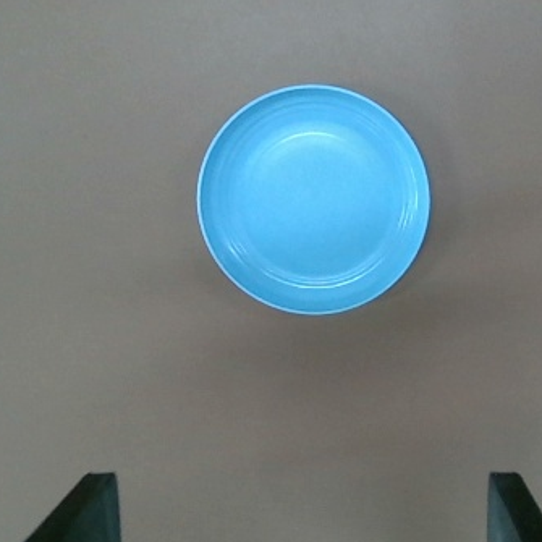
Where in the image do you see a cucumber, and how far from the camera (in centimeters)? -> no cucumber visible
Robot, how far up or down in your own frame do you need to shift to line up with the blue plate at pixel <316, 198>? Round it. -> up: 7cm
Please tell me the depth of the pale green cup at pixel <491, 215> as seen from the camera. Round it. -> not in the image
